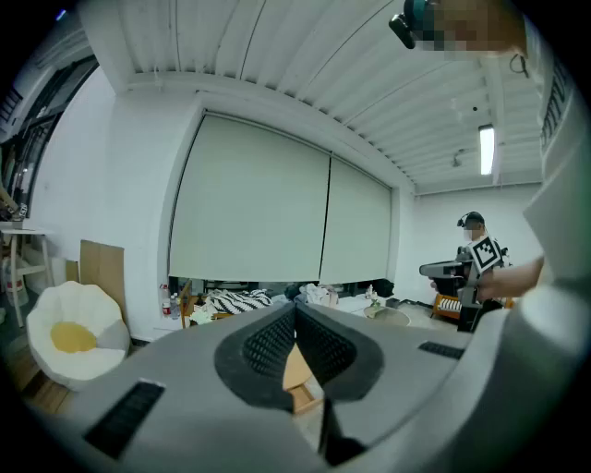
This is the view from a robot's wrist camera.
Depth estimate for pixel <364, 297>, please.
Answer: about 2.16 meters
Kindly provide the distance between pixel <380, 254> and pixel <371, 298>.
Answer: about 0.89 meters
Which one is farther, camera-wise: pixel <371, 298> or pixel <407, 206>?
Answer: pixel <407, 206>
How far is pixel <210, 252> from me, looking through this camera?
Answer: about 1.26 meters
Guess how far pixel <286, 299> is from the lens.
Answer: about 1.68 meters
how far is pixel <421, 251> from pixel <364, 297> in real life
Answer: about 2.03 meters
